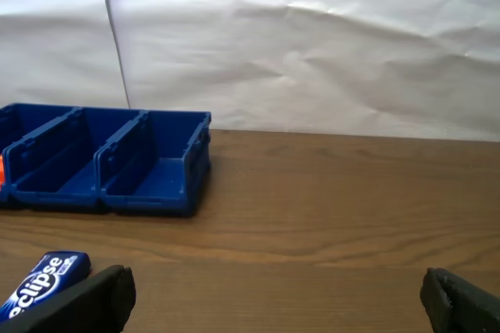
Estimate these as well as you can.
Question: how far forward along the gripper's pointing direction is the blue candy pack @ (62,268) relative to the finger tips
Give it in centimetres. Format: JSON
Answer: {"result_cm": 9}

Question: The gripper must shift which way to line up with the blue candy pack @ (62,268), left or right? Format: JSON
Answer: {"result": "left"}

